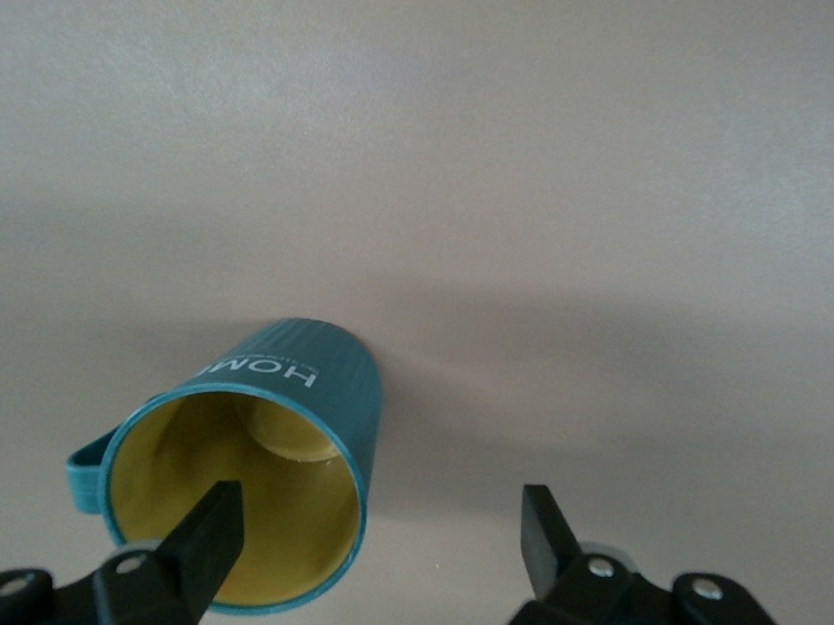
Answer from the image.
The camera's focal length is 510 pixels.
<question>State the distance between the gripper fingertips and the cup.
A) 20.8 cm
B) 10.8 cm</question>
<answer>B)</answer>
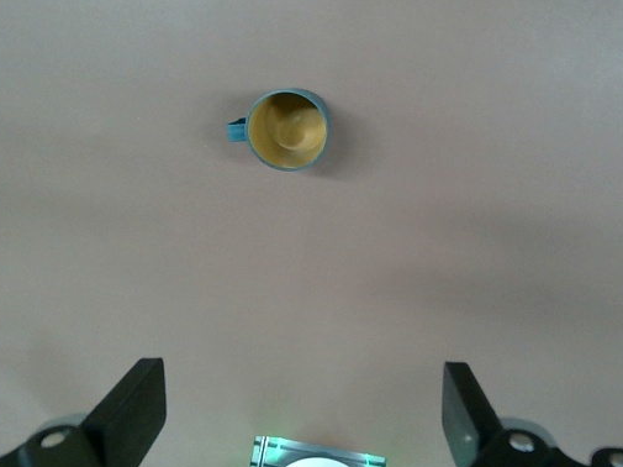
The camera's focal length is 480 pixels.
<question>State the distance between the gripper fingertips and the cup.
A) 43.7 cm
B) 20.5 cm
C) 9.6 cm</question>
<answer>A)</answer>
